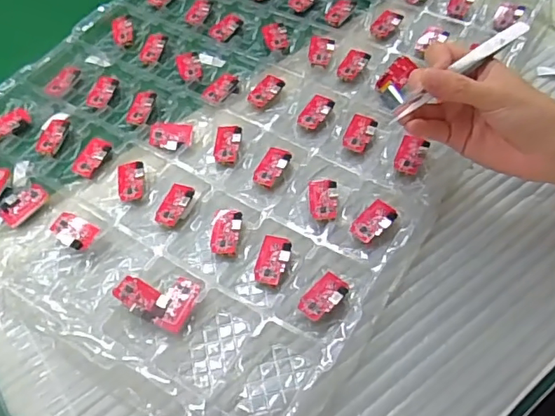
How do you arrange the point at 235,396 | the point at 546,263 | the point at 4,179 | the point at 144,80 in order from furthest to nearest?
the point at 144,80
the point at 4,179
the point at 546,263
the point at 235,396

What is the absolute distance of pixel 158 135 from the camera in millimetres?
439

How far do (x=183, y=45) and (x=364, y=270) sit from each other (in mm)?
293

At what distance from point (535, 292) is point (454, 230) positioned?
68 millimetres

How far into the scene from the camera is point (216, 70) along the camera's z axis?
1.629 feet

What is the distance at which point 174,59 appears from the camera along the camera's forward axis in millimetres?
502

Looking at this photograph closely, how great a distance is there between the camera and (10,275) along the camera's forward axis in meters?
0.370

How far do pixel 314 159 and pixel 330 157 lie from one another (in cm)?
1.6

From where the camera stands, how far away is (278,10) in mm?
524

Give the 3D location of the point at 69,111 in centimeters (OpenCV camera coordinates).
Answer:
(-18.5, -8.6, 46.7)

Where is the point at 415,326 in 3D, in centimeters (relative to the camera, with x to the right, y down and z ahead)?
(9.2, 7.9, 34.8)

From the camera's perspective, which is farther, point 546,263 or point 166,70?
point 166,70

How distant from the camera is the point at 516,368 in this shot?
33.2cm

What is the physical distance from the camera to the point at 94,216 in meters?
0.393

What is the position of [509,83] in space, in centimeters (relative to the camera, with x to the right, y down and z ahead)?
(14.9, -8.0, 33.9)

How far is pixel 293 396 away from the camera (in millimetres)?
326

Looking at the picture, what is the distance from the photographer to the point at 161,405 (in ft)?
1.056

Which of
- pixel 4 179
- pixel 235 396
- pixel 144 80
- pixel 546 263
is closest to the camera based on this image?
pixel 235 396

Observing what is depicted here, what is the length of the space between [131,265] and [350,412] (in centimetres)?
17.8

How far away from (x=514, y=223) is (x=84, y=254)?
31.5 cm

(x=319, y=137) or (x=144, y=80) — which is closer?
(x=319, y=137)

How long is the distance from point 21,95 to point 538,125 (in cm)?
42.6

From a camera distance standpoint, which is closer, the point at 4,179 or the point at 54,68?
the point at 4,179
